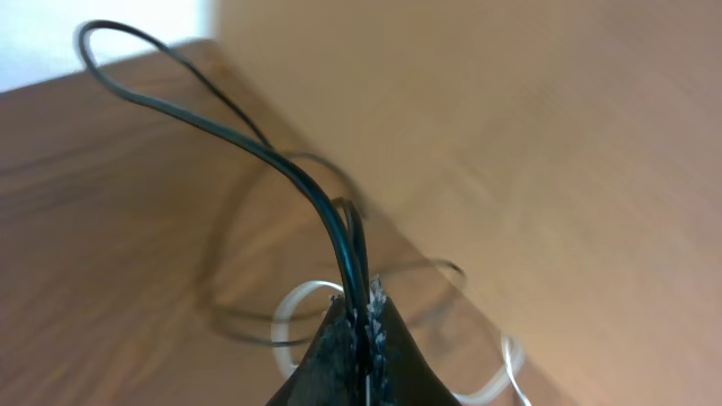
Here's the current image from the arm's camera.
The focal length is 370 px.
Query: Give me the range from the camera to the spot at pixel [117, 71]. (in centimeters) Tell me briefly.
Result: The camera sees the spot at pixel [117, 71] at a depth of 49.9 centimeters.
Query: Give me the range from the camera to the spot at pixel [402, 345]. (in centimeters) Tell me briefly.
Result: The camera sees the spot at pixel [402, 345] at a depth of 7.0 centimeters.
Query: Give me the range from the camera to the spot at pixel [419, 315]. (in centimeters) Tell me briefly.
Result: The camera sees the spot at pixel [419, 315] at a depth of 48.0 centimeters.
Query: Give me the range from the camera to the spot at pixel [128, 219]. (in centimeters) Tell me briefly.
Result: The camera sees the spot at pixel [128, 219] at a depth of 40.5 centimeters.
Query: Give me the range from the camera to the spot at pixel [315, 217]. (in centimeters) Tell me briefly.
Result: The camera sees the spot at pixel [315, 217] at a depth of 50.0 centimeters.
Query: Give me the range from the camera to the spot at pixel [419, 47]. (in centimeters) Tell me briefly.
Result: The camera sees the spot at pixel [419, 47] at a depth of 36.9 centimeters.
